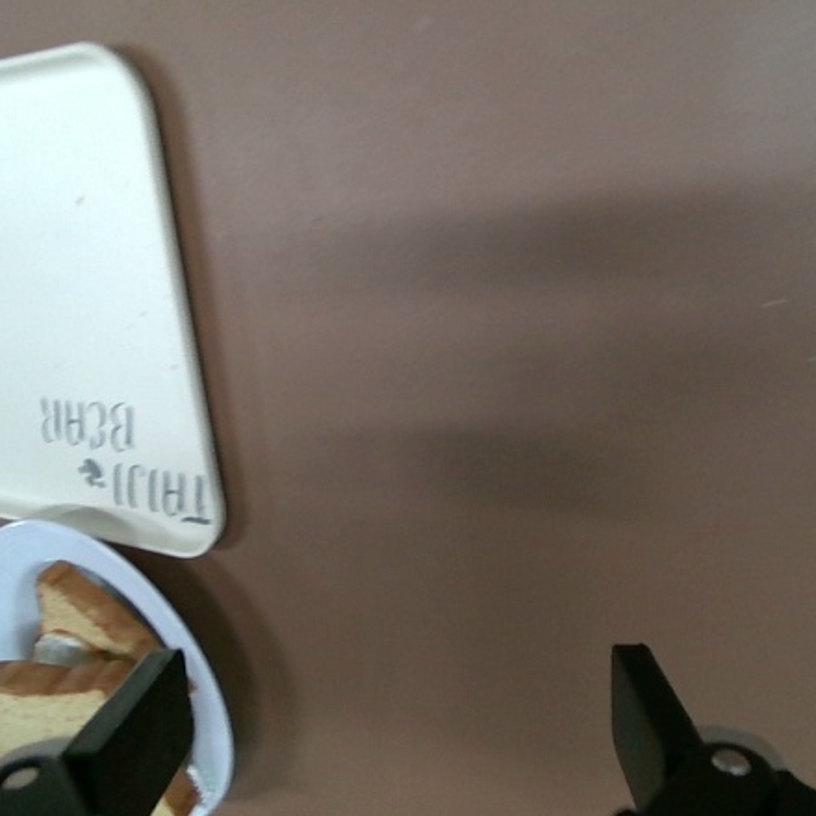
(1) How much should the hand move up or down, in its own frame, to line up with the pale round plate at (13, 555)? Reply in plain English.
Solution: The TCP, moving up or down in the gripper's own frame to center on the pale round plate at (13, 555), needs to go 7.3 cm down.
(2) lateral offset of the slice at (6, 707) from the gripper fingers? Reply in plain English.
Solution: Measured sideways from the fingers, the position of the slice at (6, 707) is 23.6 cm to the left.
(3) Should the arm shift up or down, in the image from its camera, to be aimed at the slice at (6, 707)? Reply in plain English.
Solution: To be aimed dead at the slice at (6, 707), I should move in my camera view down.
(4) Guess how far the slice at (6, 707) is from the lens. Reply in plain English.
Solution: From the viewpoint of this photo, the slice at (6, 707) is 40.0 cm away.
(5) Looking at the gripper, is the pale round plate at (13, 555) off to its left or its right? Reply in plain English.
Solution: Aligning the TCP with the pale round plate at (13, 555) requires a shift to the left.
